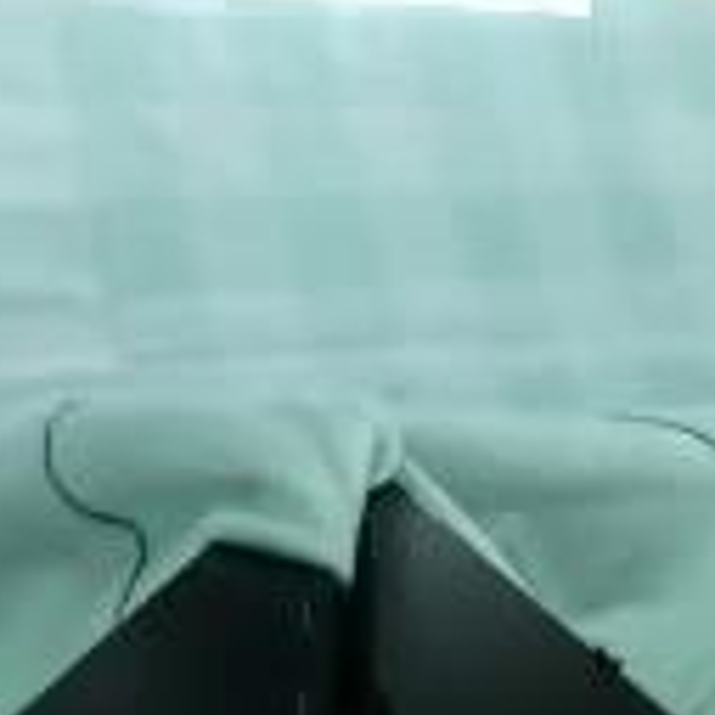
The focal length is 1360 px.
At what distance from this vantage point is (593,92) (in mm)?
612

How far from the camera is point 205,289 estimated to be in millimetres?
491

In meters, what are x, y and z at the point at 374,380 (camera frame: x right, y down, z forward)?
(0.006, 0.008, 0.511)

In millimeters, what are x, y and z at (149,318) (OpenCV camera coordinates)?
(-73, -14, 477)

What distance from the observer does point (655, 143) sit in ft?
2.035

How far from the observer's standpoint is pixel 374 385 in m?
0.511

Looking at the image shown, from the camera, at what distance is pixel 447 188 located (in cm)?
55.7

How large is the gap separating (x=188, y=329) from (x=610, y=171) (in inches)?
8.77

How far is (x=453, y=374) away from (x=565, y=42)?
0.599 ft

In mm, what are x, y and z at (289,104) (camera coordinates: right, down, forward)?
(-27, -100, 533)

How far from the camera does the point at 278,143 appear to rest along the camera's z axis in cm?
52.6

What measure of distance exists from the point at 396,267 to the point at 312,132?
0.063 m

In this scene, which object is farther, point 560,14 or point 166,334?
point 560,14

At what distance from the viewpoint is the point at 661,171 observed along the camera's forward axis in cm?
61.6

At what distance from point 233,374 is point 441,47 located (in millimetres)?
187

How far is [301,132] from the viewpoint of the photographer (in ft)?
1.745

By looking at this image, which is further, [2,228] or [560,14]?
[560,14]

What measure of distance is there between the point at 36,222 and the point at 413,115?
6.75 inches

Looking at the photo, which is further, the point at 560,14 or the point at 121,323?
the point at 560,14

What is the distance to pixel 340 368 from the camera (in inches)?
19.90

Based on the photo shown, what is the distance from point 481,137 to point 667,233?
100mm
